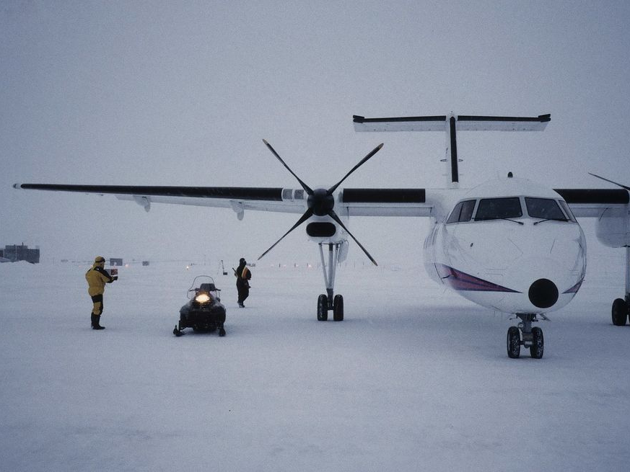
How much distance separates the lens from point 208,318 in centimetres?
860

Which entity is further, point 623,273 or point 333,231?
point 623,273

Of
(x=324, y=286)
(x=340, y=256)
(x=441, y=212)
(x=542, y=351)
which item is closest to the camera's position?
(x=542, y=351)

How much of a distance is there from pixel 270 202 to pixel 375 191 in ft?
10.4

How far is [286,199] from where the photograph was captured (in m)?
11.5

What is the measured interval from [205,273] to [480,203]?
39.1m

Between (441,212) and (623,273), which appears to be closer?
(441,212)

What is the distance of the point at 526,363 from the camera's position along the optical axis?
6206mm

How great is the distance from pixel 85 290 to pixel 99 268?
1387 cm

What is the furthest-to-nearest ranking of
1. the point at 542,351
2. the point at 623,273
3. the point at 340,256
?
the point at 623,273
the point at 340,256
the point at 542,351

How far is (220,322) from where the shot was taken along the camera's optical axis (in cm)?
863

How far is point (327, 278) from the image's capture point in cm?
1214

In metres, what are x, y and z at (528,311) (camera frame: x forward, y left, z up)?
(6.08, -3.05, -1.08)

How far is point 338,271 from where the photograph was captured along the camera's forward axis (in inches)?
1950

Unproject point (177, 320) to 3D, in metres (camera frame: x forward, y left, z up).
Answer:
(10.73, 3.49, -2.14)

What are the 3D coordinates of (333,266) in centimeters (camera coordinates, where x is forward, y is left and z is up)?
(1197, -51, -87)

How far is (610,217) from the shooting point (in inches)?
459

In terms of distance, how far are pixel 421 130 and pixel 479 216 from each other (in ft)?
26.2

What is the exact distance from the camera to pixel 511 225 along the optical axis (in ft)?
21.4

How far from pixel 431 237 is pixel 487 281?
3.98 meters

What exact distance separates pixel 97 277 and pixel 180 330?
7.78 feet

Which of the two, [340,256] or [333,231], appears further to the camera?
[340,256]

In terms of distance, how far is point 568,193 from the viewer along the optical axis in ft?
35.3
